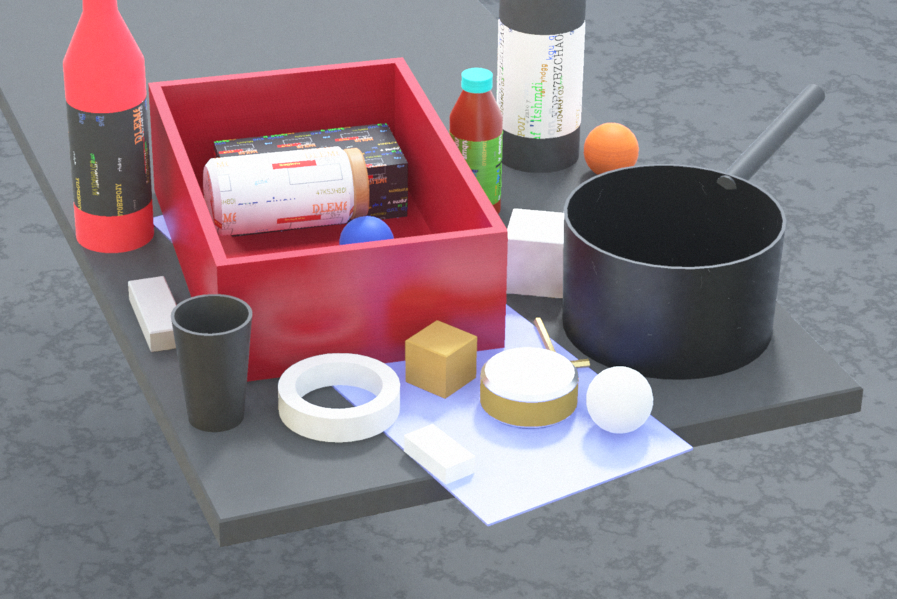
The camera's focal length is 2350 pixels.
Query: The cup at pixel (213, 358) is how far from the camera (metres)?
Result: That's 1.96 meters.
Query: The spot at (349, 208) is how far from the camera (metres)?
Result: That's 2.21 meters.
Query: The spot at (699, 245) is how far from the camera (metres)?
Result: That's 2.23 meters.
